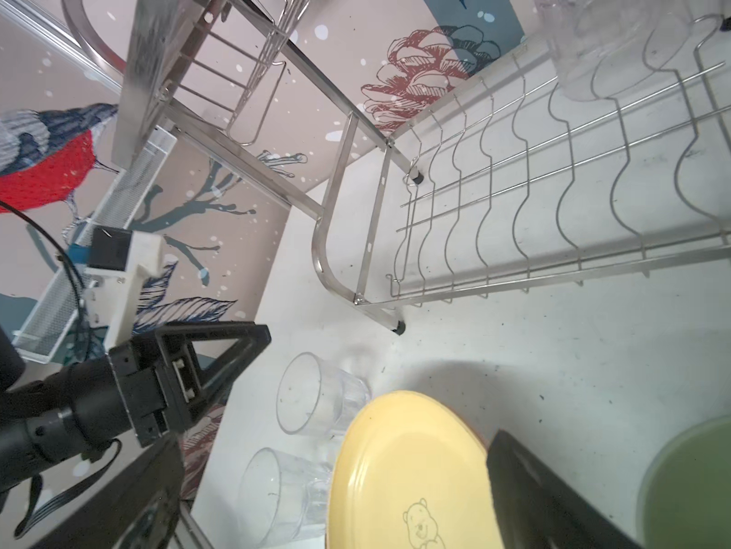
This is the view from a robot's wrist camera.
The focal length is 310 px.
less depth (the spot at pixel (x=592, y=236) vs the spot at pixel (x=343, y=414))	spot at pixel (x=592, y=236)
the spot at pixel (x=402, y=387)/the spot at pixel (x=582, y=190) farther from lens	spot at pixel (x=402, y=387)
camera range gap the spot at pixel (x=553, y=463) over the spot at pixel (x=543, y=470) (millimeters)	165
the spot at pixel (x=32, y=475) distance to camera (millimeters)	180
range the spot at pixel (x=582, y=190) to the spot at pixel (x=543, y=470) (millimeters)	303
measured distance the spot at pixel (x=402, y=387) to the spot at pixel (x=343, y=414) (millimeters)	73
